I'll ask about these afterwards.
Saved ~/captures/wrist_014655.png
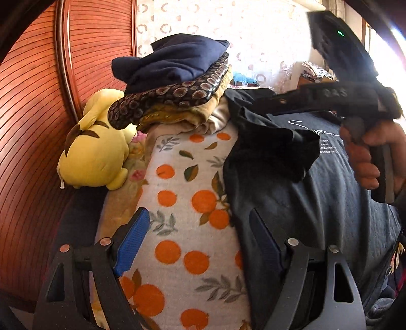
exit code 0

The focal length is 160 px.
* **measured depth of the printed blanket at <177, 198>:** 6 in
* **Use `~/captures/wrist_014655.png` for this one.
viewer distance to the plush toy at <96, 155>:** 13 in
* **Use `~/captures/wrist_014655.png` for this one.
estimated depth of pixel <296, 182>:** 6 in
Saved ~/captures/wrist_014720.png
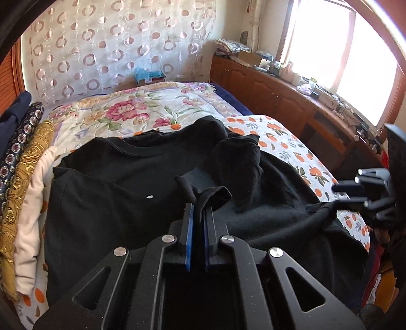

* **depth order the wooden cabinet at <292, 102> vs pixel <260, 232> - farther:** the wooden cabinet at <292, 102>
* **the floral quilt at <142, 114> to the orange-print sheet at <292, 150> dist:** 29 in
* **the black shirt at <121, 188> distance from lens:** 7 in
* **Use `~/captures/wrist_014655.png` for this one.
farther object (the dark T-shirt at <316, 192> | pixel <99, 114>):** pixel <99, 114>
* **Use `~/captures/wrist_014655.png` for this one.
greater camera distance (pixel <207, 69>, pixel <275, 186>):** pixel <207, 69>
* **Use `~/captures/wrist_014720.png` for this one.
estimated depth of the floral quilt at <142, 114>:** 30 in
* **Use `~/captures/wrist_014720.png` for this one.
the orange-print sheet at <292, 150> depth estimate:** 12 in
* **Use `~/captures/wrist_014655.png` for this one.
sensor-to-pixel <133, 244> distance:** 3 in
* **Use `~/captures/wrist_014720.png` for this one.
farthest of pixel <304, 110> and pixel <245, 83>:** pixel <245, 83>
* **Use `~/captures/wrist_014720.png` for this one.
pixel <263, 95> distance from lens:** 50 in
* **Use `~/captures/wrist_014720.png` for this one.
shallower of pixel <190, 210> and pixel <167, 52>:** pixel <190, 210>
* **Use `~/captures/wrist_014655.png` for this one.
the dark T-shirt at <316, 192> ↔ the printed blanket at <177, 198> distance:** 6 in
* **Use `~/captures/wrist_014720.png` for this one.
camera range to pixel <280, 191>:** 8 in
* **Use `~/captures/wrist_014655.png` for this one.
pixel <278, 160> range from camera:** 7 in
